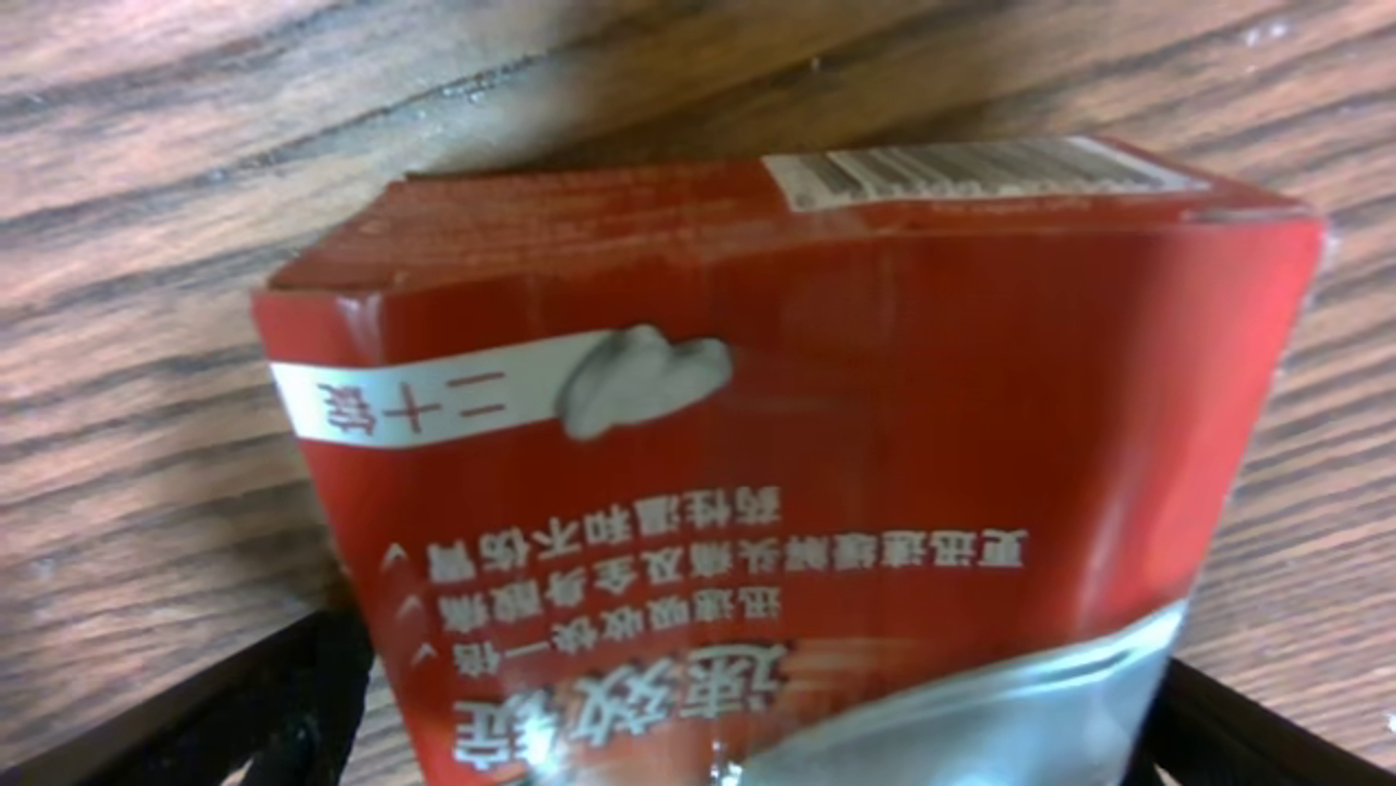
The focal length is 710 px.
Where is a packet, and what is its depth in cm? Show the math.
Location: (773, 426)
Endpoints: (308, 461), (1237, 461)
Size in pixels = 1237 - 308 = 929 px
Real size ≈ 6.9 cm
Distance from the camera = focal length * real size / size in pixels = 710 * 6.9 / 929 = 5.3 cm
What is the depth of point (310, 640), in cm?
8.4
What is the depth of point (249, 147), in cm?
6.9
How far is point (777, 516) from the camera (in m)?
0.055
